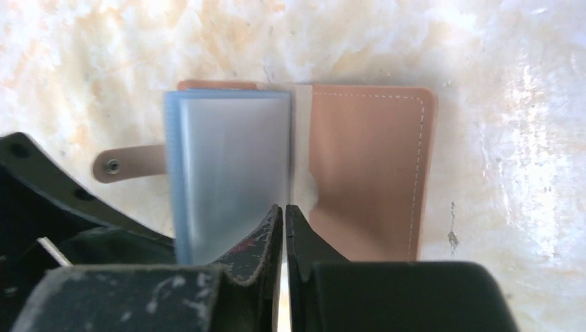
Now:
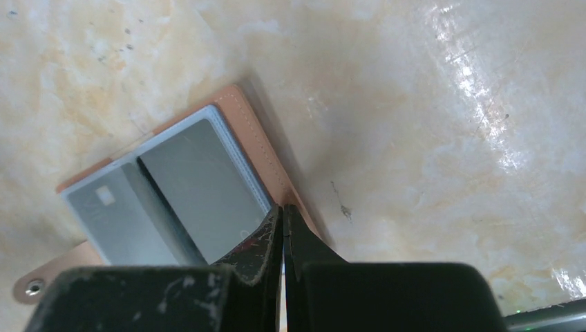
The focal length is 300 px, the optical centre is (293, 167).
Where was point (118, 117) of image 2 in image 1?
[251, 58]
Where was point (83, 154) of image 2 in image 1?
[198, 81]
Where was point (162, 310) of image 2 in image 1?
on the gripper
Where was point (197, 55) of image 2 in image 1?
[366, 24]
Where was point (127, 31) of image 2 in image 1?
out of view
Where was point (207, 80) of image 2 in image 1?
[365, 53]
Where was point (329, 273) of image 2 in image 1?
on the gripper
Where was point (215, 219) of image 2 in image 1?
[310, 194]
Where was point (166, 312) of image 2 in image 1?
on the gripper
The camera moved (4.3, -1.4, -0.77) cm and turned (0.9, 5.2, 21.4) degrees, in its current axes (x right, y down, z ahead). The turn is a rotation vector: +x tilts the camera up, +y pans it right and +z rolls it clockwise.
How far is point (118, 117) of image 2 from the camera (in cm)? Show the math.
Same point in image 1: (251, 58)
Lens distortion: small
With the camera's turn undone = (251, 58) rotated by (-0.9, -5.2, -21.4) degrees = (187, 89)
Shift in x = 187 - 118 = 69 px
Pixels from centre = 187 - 293 = -106 px
Depth = (focal length · move right - pixels from centre · move ahead) / shift = (300 · 4.3 - (-106) · (-0.77)) / 69 = (1290 - 81.62) / 69 = 1208.38 / 69 = 17.5 cm
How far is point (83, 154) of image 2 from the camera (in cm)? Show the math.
Same point in image 1: (198, 81)
Lens distortion: small
With the camera's turn undone = (198, 81) rotated by (-0.9, -5.2, -21.4) degrees = (143, 130)
Shift in x = 143 - 83 = 60 px
Pixels from centre = 143 - 293 = -150 px
Depth = (focal length · move right - pixels from centre · move ahead) / shift = (300 · 4.3 - (-150) · (-0.77)) / 60 = (1290 - 115.5) / 60 = 1174.5 / 60 = 19.6 cm
